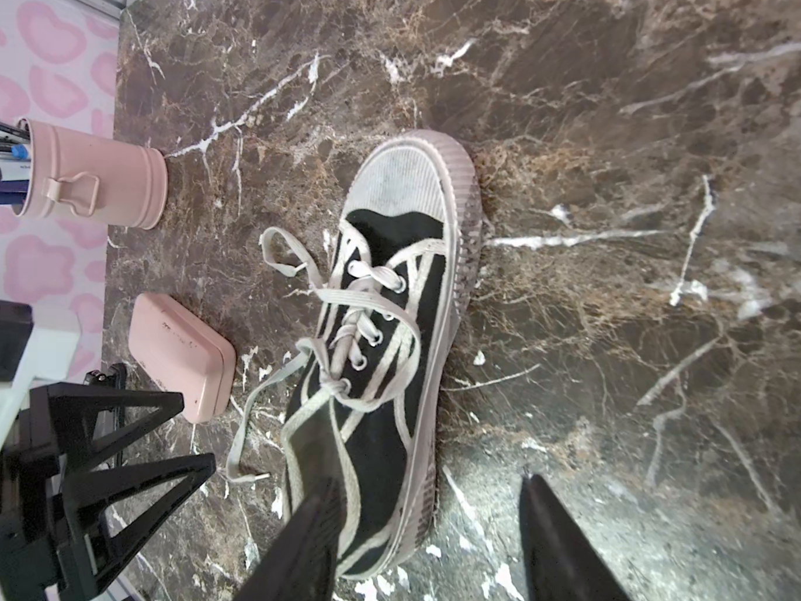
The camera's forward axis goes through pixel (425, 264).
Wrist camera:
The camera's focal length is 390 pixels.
(1) Using a camera-centered coordinate system with x right, y up, z backward, where is the shoe, in inches?
Solution: (-0.9, -1.4, -8.3)
